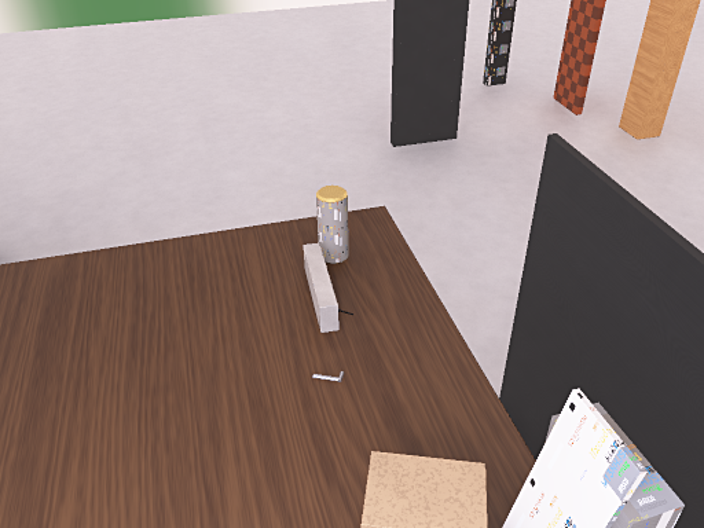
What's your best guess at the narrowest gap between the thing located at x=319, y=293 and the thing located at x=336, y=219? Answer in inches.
around 0.5 inches
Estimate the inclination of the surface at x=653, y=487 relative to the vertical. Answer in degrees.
around 90°
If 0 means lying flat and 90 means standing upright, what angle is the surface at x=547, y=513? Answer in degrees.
around 78°
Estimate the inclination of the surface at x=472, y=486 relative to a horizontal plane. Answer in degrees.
around 0°
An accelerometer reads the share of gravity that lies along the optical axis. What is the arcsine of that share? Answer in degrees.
around 37°
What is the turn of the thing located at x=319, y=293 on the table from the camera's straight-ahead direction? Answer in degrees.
around 11°
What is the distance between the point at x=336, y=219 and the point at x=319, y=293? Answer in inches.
around 6.0 inches
